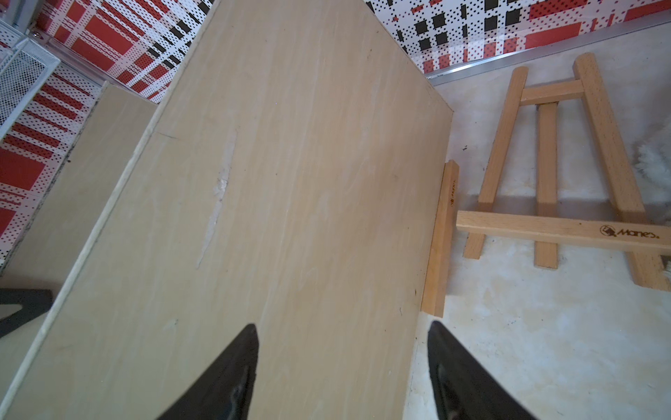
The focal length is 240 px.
Input: Looking at this photo, what's the depth of the bare easel @ (x=544, y=174)? Reply in plain English.
Output: Roughly 303 millimeters from the viewpoint.
Input: Let me know the depth of pixel (x=217, y=76). Reply in plain English.
Output: That's 164 millimeters.
Input: Please report the distance between the lens and pixel (x=317, y=296). Reply in plain English.
Output: That's 204 millimeters.
Input: Check: pixel (x=439, y=68) nearer than 200 millimeters to camera? Return a boolean.
Output: False
Input: How far is pixel (x=556, y=202) from me, looking through this camera? Reply in plain English.
Output: Roughly 288 millimeters from the viewpoint.
Input: Which object lies further away from the lens, pixel (x=380, y=314) or pixel (x=159, y=314)? Reply in plain English.
Output: Pixel (x=380, y=314), I'd say.
Input: Compute the depth of pixel (x=214, y=213) in camera coordinates. Reply in plain English.
Output: Close to 159 millimeters.
